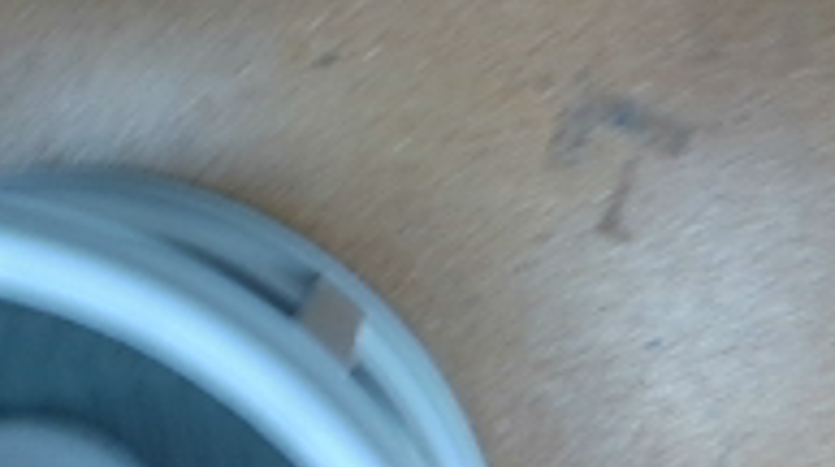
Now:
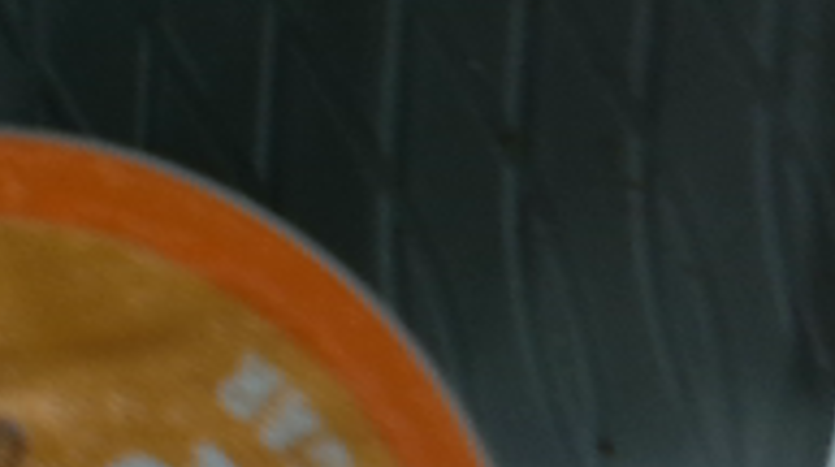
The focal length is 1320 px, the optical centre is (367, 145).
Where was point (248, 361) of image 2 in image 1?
out of view
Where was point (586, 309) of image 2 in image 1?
out of view
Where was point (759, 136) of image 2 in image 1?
out of view
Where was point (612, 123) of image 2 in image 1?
out of view
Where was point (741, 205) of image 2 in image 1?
out of view
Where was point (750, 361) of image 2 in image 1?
out of view
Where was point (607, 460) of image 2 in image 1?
out of view
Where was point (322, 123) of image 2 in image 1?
out of view
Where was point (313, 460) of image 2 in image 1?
out of view
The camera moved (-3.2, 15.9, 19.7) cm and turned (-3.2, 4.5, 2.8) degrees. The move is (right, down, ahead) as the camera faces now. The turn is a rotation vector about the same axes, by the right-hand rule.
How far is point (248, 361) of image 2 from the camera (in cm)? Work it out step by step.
In image 1: out of view, so can't triangulate
Depth ≈ 5.9 cm
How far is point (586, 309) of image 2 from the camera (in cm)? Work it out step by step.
In image 1: out of view, so can't triangulate
Depth ≈ 10.3 cm
